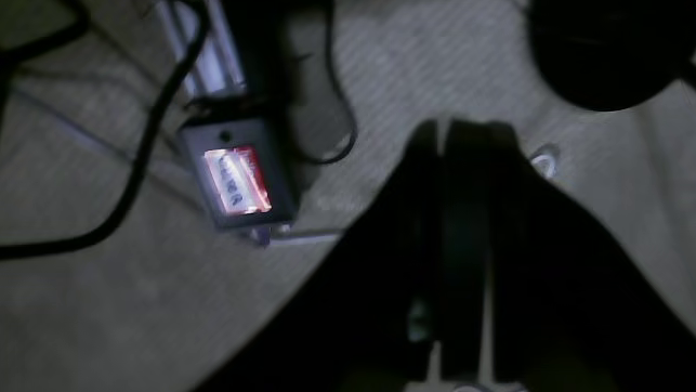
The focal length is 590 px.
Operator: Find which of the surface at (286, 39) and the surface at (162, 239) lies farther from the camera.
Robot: the surface at (162, 239)
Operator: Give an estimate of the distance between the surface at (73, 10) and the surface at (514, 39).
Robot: about 38.0 cm
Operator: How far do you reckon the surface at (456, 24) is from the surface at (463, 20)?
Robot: about 0.8 cm
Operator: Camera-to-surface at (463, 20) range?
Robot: about 55.9 cm
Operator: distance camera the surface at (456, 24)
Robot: about 56.1 cm
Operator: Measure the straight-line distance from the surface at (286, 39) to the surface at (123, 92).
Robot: about 15.0 cm
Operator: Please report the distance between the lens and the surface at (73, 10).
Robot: about 54.7 cm
